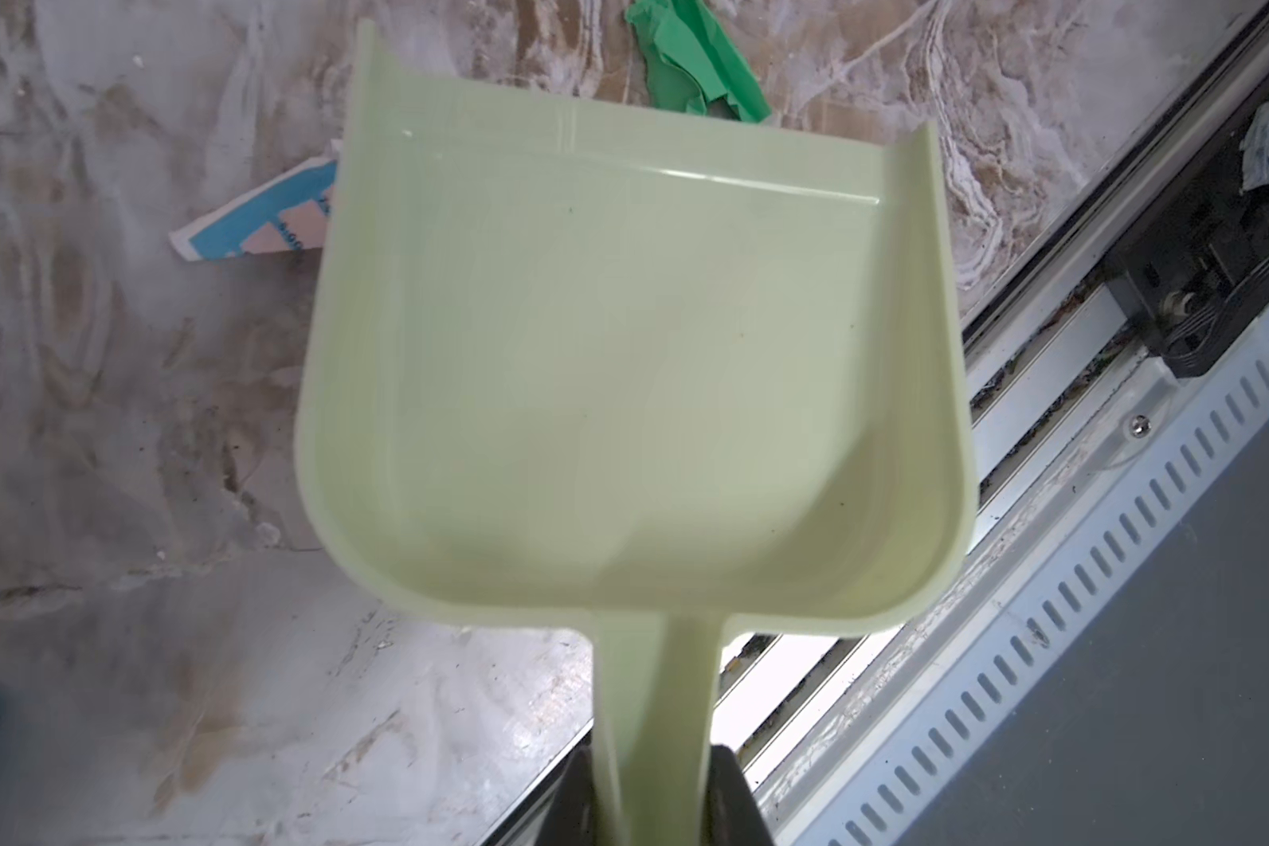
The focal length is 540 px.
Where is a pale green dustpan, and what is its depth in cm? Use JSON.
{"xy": [618, 370], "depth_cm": 11.7}
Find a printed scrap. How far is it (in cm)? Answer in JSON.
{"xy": [262, 222], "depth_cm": 17.5}
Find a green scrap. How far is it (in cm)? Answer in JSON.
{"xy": [697, 67], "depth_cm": 19.2}
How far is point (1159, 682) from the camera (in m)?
0.264
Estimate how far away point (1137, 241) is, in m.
0.235
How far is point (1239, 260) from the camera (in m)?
0.233
